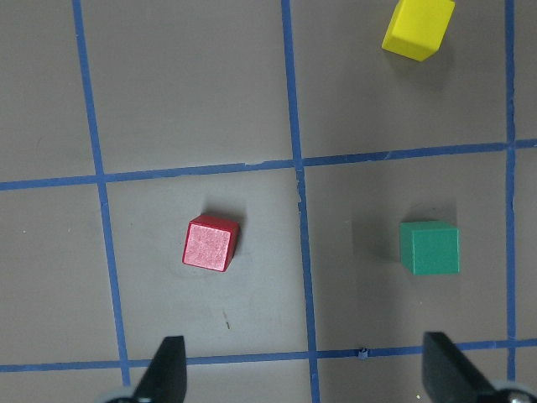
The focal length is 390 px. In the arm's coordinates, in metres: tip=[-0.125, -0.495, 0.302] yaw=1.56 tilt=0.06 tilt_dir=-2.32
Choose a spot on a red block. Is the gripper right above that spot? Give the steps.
Red block: at (211, 235)
Spot straight below the gripper: (293, 231)
Gap right in the picture: about -0.089 m
Gap up in the picture: about 0.004 m
Picture right, in the arm's axes = (cos(yaw), sin(yaw)) = (cos(1.56), sin(1.56)) = (0.011, 1.000)
Picture up, in the arm's axes = (-sin(yaw), cos(yaw)) = (-1.000, 0.011)
Move = gap right * picture right + gap up * picture up = -0.089 * (0.011, 1.000) + 0.004 * (-1.000, 0.011) = (-0.005, -0.089) m
Goal = tip + move = (-0.125, -0.495) + (-0.005, -0.089) = (-0.130, -0.584) m
Length of the move = sqrt((-0.005)^2 + (-0.089)^2) = 0.089 m
Lined up (within 0.02 m)? 0.089 >= 0.02, so no
